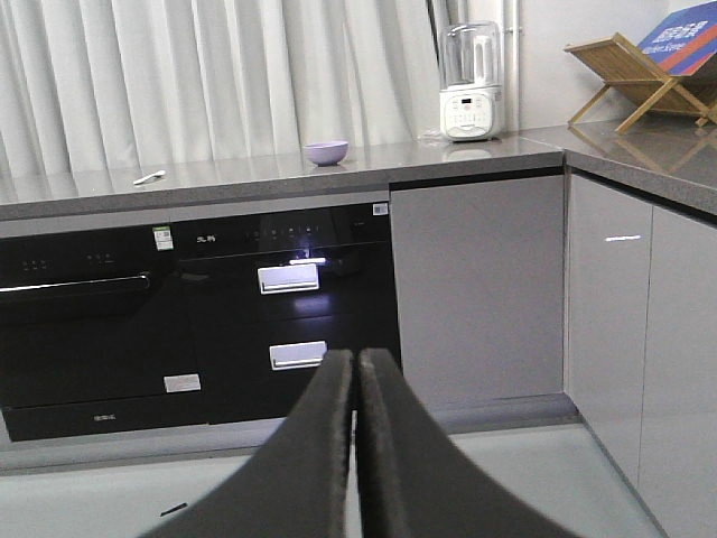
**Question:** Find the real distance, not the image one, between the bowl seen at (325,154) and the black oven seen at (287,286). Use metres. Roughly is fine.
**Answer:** Straight line: 0.4m.

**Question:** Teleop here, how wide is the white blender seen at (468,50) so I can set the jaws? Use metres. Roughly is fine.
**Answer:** Somewhere near 0.2m.

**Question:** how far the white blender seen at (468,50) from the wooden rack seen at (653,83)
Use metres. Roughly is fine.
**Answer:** Around 0.5m, point to point.

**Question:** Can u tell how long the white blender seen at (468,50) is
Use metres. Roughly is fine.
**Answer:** Maybe 0.3m.

